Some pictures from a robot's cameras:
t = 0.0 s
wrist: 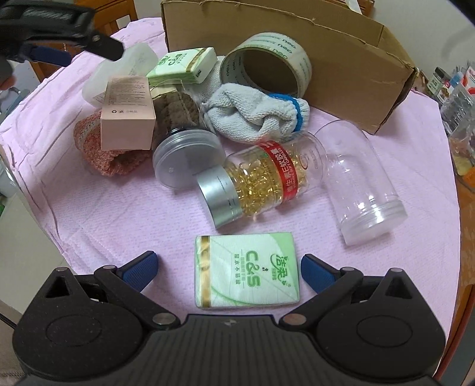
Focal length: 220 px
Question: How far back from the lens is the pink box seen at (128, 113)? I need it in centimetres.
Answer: 13.0 cm

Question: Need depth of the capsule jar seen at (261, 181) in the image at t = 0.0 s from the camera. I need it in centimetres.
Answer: 13.4 cm

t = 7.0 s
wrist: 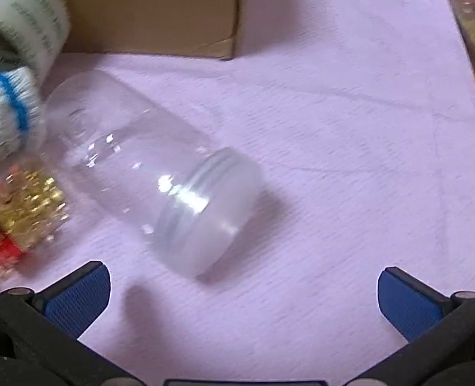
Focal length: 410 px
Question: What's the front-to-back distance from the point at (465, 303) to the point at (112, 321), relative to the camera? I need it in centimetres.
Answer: 7.7 cm

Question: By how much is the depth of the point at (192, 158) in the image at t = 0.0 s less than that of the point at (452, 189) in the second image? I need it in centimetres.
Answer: 5.4 cm

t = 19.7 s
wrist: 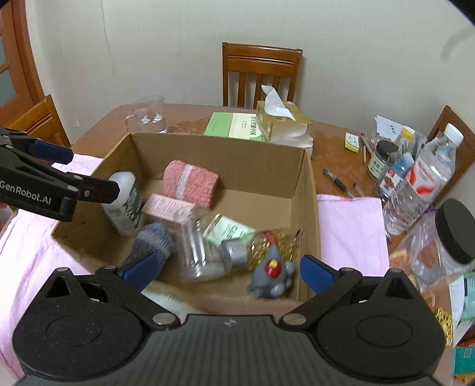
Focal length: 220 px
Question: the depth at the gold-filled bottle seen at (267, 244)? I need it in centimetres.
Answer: 25.0 cm

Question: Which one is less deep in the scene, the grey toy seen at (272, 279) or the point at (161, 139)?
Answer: the grey toy seen at (272, 279)

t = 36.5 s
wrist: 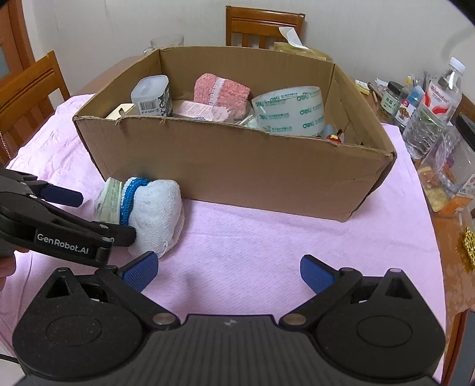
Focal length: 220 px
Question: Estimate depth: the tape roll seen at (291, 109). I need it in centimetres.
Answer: 20.0 cm

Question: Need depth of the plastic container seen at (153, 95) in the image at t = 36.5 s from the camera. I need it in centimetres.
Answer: 22.6 cm

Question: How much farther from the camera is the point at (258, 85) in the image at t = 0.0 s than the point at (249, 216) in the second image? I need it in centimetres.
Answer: 4.6 cm

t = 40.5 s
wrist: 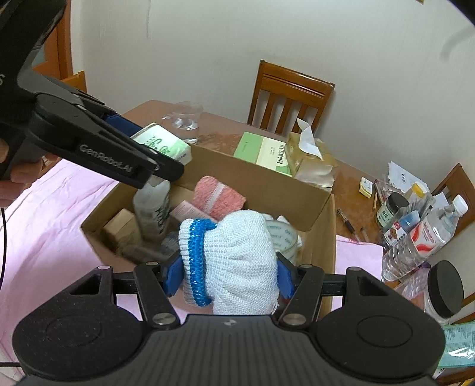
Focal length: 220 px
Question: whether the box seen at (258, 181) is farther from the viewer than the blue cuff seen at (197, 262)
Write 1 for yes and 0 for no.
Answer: 1

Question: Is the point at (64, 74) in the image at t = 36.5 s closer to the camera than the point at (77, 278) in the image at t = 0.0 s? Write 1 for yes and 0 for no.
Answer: 0

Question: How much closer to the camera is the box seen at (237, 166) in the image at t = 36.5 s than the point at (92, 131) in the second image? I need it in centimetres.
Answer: 3.0 cm

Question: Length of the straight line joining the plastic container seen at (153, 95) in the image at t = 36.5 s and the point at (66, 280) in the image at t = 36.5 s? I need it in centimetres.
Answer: 22.5 cm

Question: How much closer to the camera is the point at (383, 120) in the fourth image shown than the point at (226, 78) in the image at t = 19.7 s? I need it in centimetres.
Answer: 59.3 cm

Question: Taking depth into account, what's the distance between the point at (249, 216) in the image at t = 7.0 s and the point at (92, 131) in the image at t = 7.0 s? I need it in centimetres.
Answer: 9.3 cm

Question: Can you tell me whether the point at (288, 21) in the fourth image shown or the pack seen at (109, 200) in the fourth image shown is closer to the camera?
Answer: the pack seen at (109, 200) in the fourth image shown

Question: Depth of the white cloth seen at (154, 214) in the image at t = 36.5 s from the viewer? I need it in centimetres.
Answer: 18.2 cm

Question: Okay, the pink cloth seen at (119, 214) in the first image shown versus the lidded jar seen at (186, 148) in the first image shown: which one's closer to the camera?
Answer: the lidded jar

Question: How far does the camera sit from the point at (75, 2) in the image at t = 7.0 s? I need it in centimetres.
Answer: 20.5 cm

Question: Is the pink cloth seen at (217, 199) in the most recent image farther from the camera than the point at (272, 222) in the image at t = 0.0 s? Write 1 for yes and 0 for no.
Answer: 1

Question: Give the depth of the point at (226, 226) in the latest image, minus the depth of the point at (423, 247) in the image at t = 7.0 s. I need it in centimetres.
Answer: -6.2 cm

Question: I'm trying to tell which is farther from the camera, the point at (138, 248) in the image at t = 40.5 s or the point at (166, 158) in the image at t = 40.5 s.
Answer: the point at (138, 248) in the image at t = 40.5 s

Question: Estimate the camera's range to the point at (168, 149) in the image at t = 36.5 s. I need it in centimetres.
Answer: 17.1 cm

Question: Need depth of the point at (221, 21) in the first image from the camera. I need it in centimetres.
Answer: 17.5 cm

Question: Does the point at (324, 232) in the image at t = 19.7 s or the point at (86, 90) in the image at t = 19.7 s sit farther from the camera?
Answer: the point at (86, 90) in the image at t = 19.7 s

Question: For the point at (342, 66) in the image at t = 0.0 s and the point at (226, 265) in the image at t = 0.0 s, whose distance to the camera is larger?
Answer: the point at (342, 66) in the image at t = 0.0 s

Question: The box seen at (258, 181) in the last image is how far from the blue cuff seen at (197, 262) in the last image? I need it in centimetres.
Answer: 25.5 cm

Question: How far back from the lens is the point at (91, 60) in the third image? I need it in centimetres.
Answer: 104.0 cm

